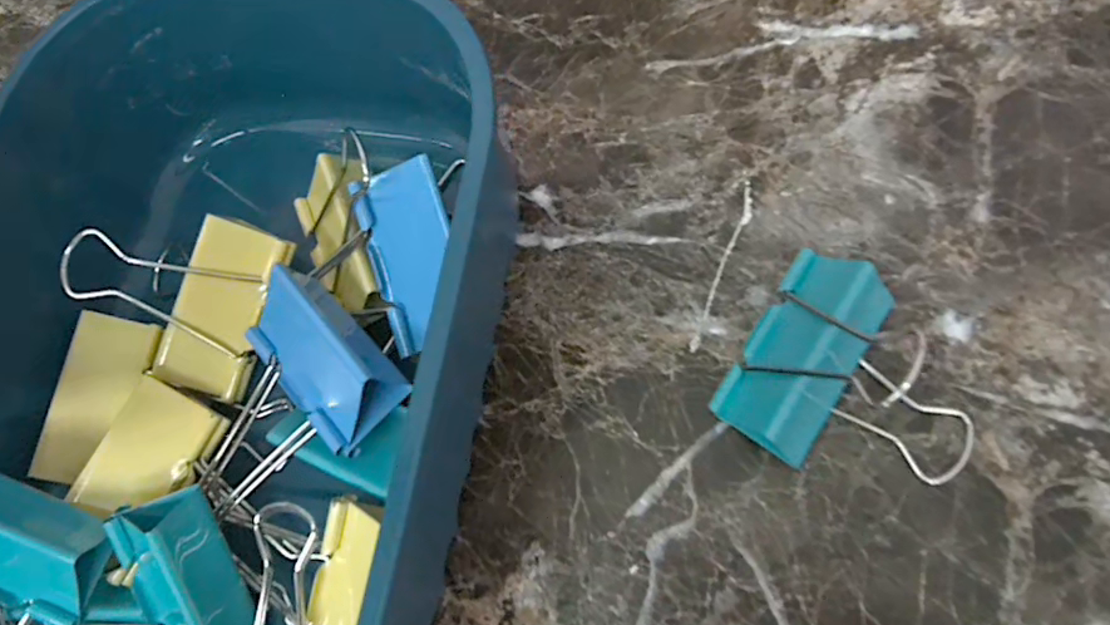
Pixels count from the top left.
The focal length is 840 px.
which one is more distant the teal binder clip at (45, 559) or the yellow clip at (113, 344)
the yellow clip
What's the blue clip at (346, 385)'s width? Give it in cm. Round it.
roughly 3 cm
what is distance of the blue clip at (346, 385) to the camera
Give it in cm. Round it.
roughly 23 cm
distance the blue clip at (346, 385) and the teal binder clip at (45, 559)
Give it in cm. Round it.
roughly 9 cm
